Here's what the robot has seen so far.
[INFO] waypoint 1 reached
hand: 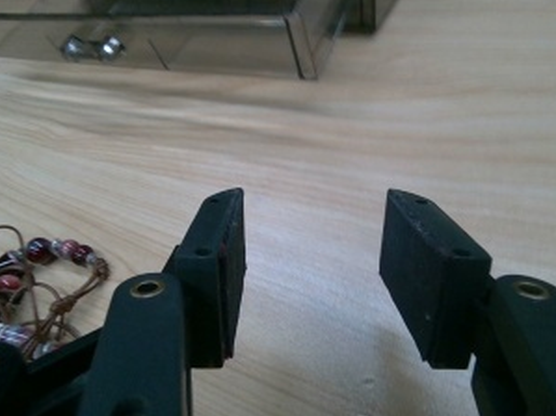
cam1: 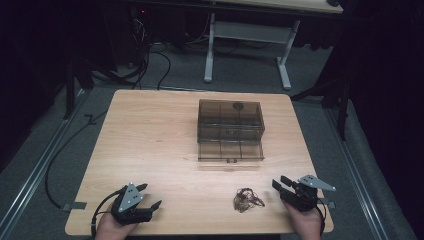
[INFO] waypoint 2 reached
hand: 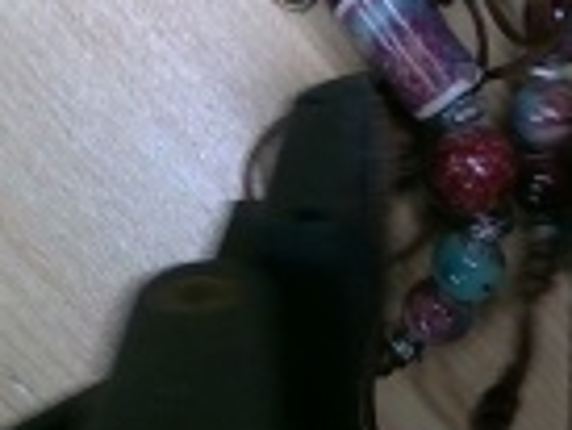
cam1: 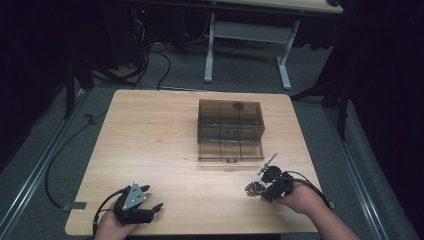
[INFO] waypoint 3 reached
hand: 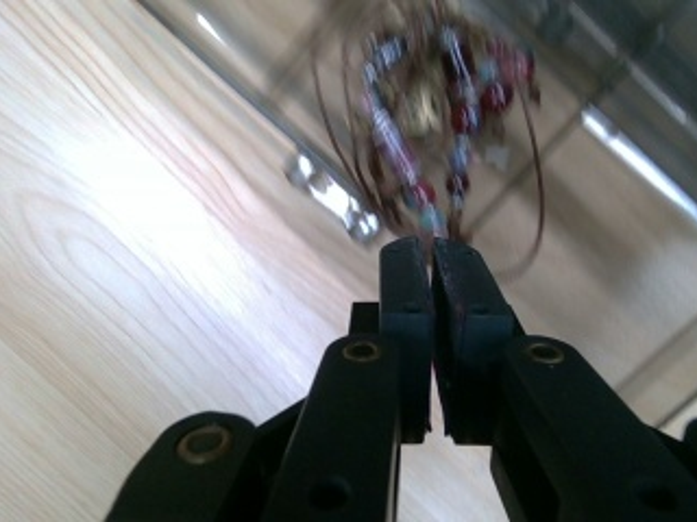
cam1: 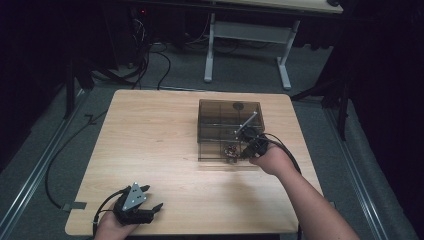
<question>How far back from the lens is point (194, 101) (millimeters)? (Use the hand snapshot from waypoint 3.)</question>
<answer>181 millimeters</answer>
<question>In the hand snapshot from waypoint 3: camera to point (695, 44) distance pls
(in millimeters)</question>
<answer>162 millimeters</answer>
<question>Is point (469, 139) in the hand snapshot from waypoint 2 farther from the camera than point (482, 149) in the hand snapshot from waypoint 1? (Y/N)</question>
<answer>N</answer>
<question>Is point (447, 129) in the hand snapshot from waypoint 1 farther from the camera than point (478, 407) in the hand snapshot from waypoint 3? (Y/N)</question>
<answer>Y</answer>
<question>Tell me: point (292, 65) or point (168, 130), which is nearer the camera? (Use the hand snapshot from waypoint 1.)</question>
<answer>Point (292, 65)</answer>
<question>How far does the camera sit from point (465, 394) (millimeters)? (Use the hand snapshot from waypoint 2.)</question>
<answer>117 millimeters</answer>
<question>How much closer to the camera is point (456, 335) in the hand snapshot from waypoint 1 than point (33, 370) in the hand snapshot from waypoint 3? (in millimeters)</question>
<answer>118 millimeters</answer>
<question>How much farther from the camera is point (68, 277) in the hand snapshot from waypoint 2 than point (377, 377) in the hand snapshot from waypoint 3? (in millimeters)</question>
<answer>54 millimeters</answer>
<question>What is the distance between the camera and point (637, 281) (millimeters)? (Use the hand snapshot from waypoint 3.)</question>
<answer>169 millimeters</answer>
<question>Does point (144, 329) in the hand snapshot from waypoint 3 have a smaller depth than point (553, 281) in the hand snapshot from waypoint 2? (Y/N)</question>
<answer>N</answer>
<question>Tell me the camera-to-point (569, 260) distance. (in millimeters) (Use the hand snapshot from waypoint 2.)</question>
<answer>94 millimeters</answer>
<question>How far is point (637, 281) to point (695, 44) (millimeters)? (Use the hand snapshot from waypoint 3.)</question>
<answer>90 millimeters</answer>
